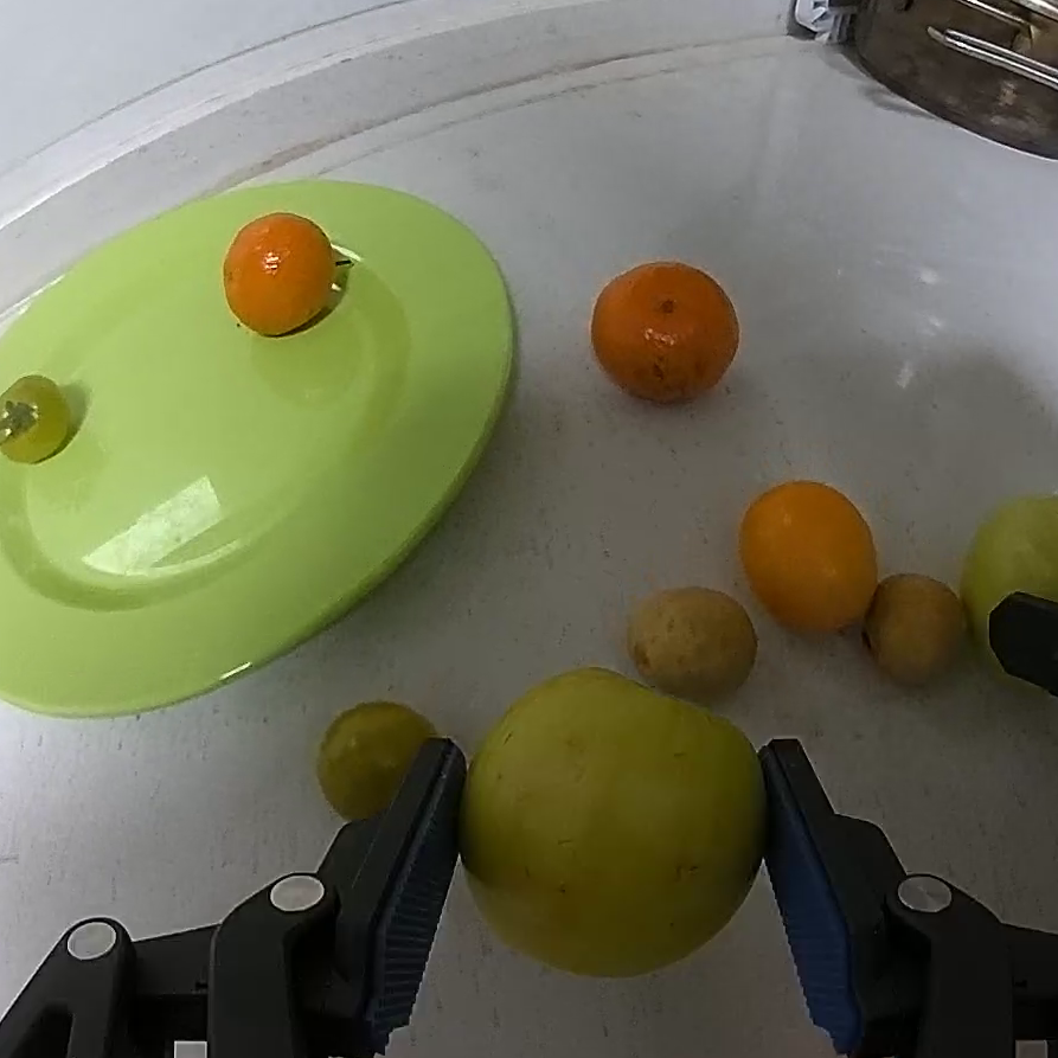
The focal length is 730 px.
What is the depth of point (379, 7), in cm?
27.0
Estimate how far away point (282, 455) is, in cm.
19.7
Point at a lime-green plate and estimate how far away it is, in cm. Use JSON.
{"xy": [238, 480], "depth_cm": 19.2}
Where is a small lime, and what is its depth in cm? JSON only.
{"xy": [370, 748], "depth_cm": 13.9}
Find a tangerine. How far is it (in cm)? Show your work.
Position in the image: (666, 335)
Endpoints: (633, 269), (697, 396)
Size in the image = sqrt((697 - 633)**2 + (396 - 269)**2) = 142 px
Physical size ~ 4.1 cm
Distance from the camera = focal length * physical size / size in the image = 730 * 4.1 / 142 = 21.1 cm
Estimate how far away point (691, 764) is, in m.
0.099
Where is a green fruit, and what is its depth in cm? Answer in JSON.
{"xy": [614, 806], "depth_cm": 9.4}
